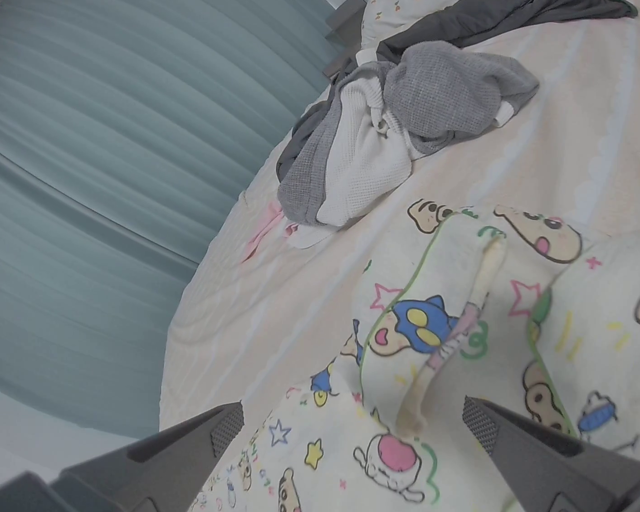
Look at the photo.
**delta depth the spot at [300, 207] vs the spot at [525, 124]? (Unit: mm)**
135

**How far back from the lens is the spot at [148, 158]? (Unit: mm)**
1001

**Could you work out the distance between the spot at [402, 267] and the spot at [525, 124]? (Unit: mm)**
178

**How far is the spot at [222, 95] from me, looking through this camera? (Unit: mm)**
1054

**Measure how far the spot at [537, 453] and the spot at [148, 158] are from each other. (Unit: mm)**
1438

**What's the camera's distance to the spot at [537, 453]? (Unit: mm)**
33

